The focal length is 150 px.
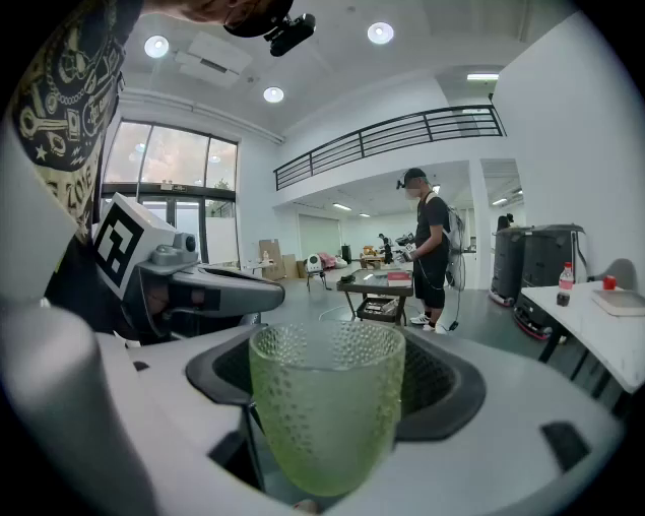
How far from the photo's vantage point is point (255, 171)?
13.582 ft

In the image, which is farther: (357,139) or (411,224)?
(411,224)

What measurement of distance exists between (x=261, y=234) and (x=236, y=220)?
0.85m

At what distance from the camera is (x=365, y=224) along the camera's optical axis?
7.54 metres

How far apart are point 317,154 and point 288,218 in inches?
95.27

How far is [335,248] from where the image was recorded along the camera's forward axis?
7902 mm

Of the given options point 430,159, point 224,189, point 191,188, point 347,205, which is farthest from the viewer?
point 347,205

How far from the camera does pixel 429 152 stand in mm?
2146

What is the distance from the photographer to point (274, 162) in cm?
465.8

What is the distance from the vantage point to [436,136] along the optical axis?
6.925 feet

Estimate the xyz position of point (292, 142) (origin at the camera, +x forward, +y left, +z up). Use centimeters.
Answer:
(422.9, 101.3, 374.0)

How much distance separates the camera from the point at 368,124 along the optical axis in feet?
9.36

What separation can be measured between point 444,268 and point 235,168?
213.12 inches

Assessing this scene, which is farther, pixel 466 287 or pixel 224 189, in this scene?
pixel 224 189

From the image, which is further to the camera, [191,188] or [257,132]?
[257,132]

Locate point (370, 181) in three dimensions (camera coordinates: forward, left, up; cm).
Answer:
(325.3, -110.9, 179.3)

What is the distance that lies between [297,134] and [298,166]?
1.17m

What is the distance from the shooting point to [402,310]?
111.4cm

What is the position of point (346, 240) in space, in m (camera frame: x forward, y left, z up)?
(8.252, -1.332, 0.973)

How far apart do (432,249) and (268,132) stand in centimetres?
541.7

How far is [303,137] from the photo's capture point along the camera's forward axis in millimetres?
3947

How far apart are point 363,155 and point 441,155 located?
1667mm

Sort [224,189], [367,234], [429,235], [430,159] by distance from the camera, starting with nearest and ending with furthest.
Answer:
1. [429,235]
2. [430,159]
3. [224,189]
4. [367,234]
